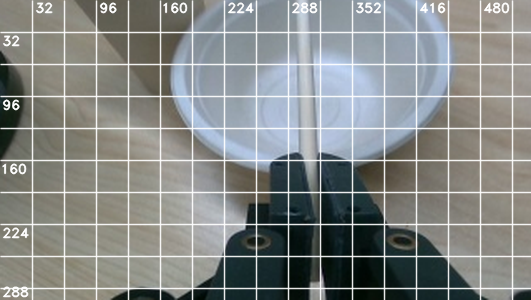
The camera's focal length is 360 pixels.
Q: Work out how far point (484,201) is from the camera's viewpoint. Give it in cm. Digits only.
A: 17.3
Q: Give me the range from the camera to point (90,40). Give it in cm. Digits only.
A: 28.4
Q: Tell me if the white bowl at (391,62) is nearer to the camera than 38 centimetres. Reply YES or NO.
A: YES
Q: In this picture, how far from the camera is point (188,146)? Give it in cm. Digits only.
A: 21.6
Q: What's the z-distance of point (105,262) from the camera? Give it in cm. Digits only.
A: 18.6
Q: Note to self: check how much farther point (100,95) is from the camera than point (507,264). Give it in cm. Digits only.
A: 9.4
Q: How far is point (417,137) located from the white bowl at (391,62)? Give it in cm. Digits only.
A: 4.4
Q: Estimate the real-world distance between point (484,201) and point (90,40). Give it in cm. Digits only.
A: 28.9
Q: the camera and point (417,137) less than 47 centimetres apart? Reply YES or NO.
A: YES
